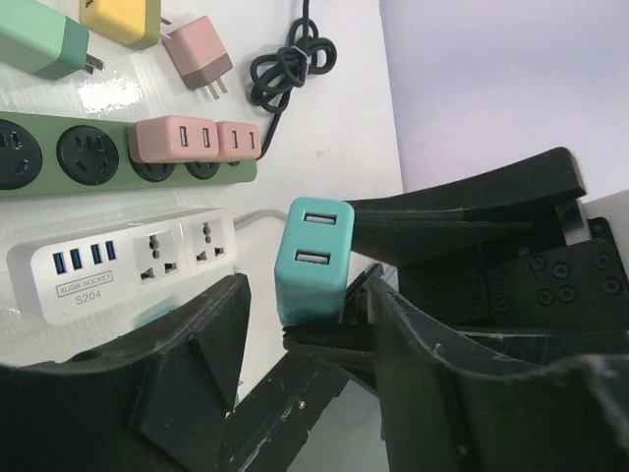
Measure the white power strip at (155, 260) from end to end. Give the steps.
Actual span ≈ 15.9 cm
Opposite edges: (13, 289), (235, 245)
Span in the image = √((235 − 13)² + (289 − 245)²) = 226 px
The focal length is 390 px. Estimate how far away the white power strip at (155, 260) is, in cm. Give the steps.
Distance from the camera = focal length × actual span / span in the image = 390 × 15.9 / 226 = 27.4 cm
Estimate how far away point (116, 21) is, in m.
0.253
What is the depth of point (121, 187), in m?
0.257
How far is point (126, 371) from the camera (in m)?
0.062
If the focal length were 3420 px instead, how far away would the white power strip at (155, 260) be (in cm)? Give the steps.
Distance from the camera = focal length × actual span / span in the image = 3420 × 15.9 / 226 = 240.6 cm
